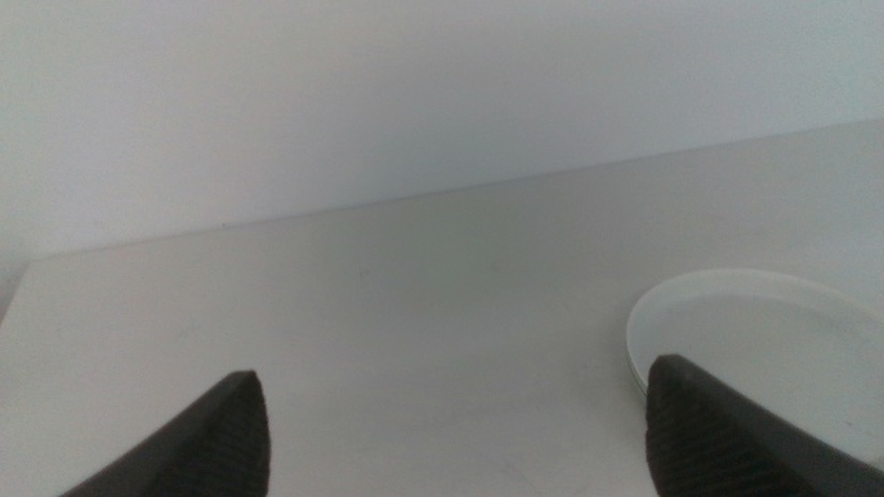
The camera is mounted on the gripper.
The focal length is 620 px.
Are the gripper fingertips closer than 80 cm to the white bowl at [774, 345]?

yes

